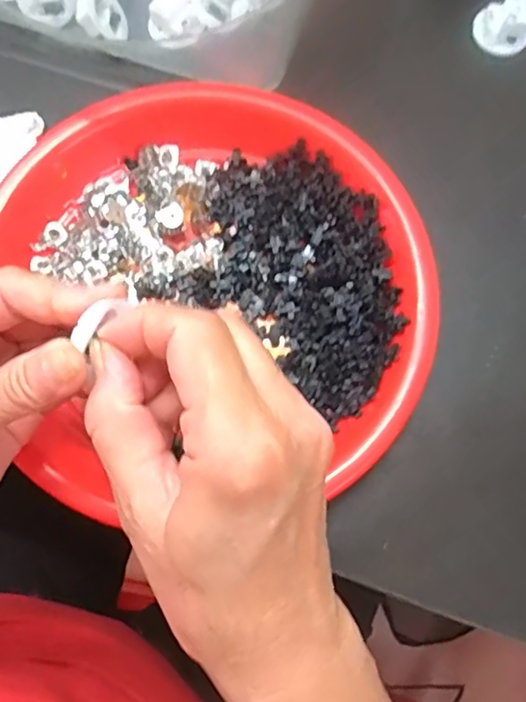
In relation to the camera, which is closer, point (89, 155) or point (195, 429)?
point (195, 429)

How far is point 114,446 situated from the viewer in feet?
0.608

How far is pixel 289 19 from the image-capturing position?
1.253 feet

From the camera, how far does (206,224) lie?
0.327 m

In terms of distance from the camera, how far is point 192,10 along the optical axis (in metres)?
0.359

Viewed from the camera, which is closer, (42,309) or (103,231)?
(42,309)

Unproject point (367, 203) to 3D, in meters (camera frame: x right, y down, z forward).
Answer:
(0.054, -0.076, 0.317)

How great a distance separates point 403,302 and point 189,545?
18.4 cm

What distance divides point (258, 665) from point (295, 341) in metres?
0.166

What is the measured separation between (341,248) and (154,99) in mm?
131

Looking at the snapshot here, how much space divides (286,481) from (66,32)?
0.331 metres

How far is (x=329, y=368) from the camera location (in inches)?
11.71

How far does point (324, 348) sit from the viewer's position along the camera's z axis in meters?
0.298

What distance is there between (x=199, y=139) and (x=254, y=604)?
0.257m

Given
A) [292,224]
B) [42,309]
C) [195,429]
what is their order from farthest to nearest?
[292,224]
[42,309]
[195,429]

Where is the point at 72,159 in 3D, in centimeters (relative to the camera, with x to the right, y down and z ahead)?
(-10.3, -10.2, 32.3)

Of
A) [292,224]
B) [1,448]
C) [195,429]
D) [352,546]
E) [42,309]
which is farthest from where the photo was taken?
[292,224]

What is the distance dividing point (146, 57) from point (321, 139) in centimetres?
11.9

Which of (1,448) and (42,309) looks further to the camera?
(1,448)

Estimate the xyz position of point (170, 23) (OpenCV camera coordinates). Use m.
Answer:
(-0.054, -0.188, 0.355)

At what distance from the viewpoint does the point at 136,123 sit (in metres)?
0.331

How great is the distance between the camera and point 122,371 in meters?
0.194

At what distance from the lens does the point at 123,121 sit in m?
0.329
